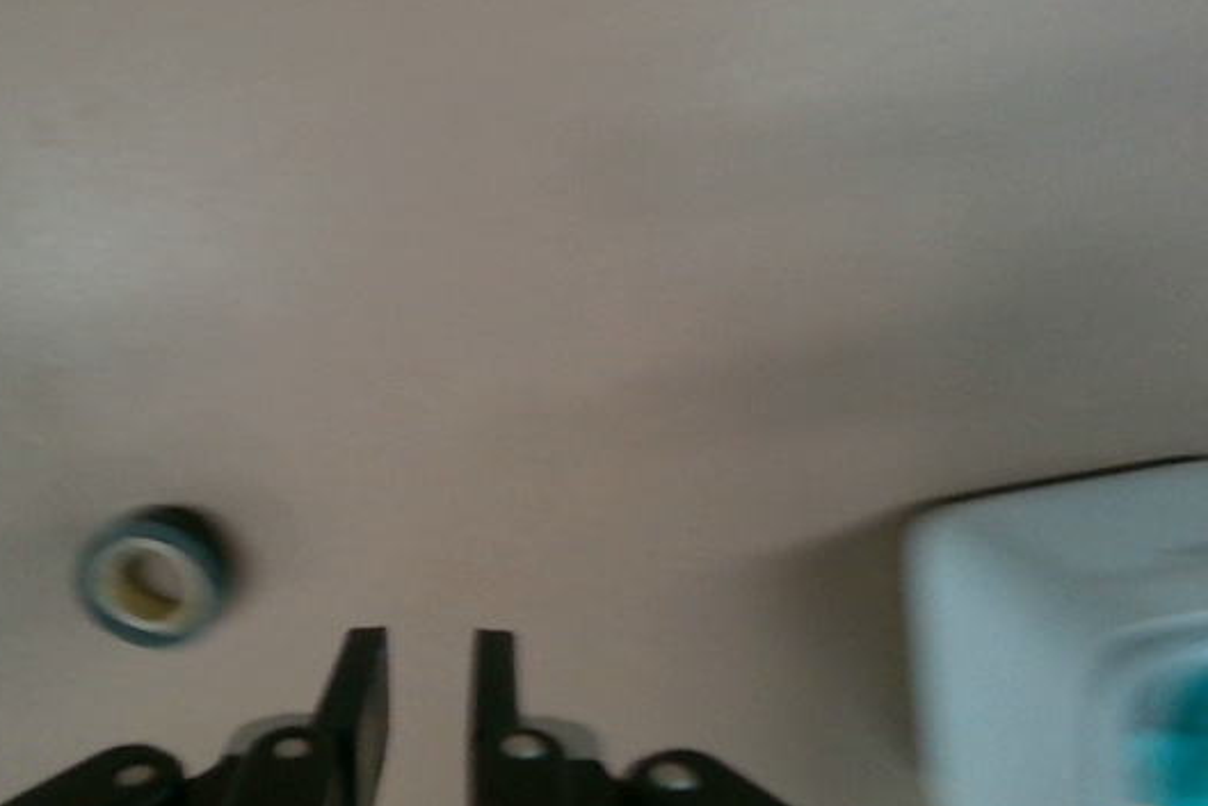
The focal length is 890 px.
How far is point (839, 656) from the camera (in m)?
0.355
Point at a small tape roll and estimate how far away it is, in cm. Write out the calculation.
Position in the image: (156, 576)
Endpoints: (95, 617), (216, 540)
Apparent size = √((216 − 95)² + (617 − 540)²) = 143 px
True size ≈ 5.3 cm
Depth = focal length × true size / apparent size = 890 × 5.3 / 143 = 33.0 cm
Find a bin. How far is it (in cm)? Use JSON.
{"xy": [1072, 676], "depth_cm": 23.9}
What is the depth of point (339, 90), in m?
0.309
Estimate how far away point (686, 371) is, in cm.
33.1
